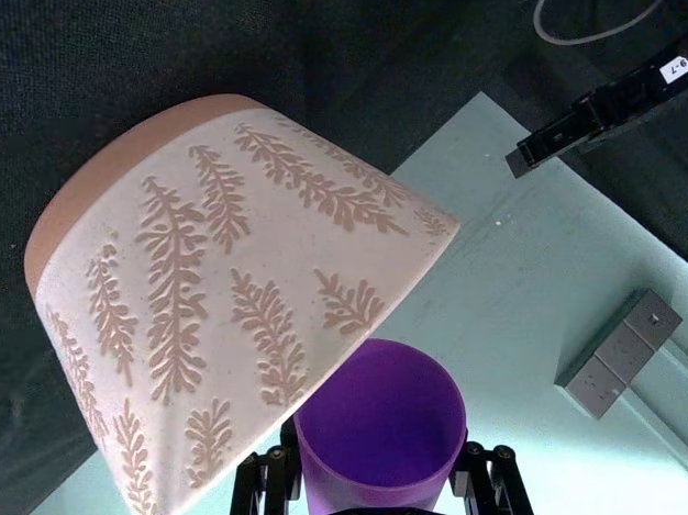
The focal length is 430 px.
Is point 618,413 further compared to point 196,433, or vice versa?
point 618,413

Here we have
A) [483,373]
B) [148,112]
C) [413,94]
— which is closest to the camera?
[148,112]

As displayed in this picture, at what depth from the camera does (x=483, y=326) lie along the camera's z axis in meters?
0.821

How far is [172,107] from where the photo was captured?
111 millimetres

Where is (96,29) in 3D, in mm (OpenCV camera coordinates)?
(-43, -40, 75)

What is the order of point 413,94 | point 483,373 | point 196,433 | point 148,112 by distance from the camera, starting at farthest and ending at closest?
1. point 483,373
2. point 413,94
3. point 148,112
4. point 196,433

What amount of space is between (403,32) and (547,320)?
76.2 cm

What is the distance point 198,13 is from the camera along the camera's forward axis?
91 millimetres

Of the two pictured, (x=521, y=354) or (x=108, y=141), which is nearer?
(x=108, y=141)

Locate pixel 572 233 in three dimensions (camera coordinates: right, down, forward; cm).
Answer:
(45.2, -4.8, 85.7)

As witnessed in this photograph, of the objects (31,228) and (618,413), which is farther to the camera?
(618,413)

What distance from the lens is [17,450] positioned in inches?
10.31

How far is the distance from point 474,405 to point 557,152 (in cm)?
64.4

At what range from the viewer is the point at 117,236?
0.096 meters

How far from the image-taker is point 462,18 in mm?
255

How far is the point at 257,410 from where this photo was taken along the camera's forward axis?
3.18 inches

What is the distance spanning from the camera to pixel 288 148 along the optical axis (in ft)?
0.365

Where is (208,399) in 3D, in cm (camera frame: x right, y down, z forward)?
(-2.6, 2.8, 8.3)

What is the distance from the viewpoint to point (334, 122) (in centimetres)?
22.7

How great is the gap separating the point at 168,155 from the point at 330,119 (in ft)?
0.425

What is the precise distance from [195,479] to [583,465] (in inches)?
36.42

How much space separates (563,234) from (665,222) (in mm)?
168

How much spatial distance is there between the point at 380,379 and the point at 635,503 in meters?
0.921
